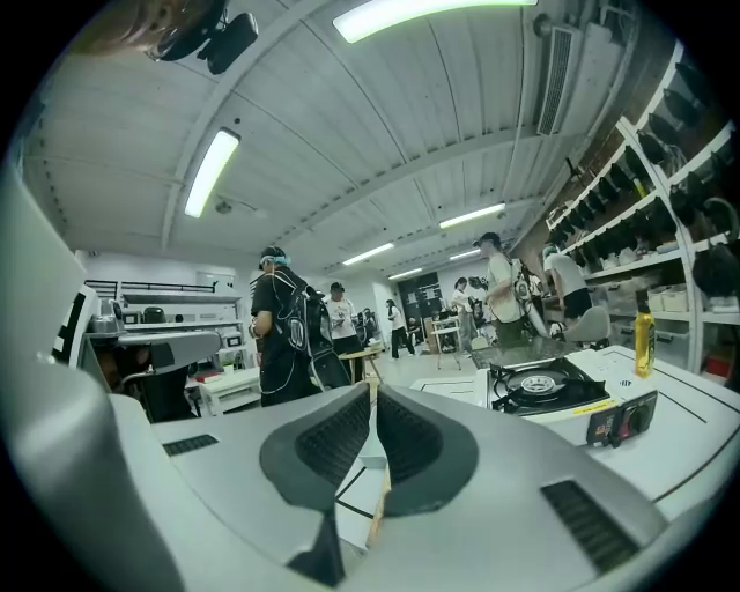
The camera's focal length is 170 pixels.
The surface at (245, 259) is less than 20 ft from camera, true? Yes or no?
yes

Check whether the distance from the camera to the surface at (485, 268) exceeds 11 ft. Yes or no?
yes

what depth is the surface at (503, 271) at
Roughly 4.8 ft from the viewpoint.

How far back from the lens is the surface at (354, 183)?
The surface at (354, 183) sits about 7.2 ft away.

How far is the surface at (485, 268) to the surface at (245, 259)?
That's roughly 19.9 ft.

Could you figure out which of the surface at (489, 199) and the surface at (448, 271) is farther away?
The surface at (448, 271), I'd say.

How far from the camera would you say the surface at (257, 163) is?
About 4.7 ft from the camera.

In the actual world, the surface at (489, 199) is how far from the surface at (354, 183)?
Just about 9.2 ft.

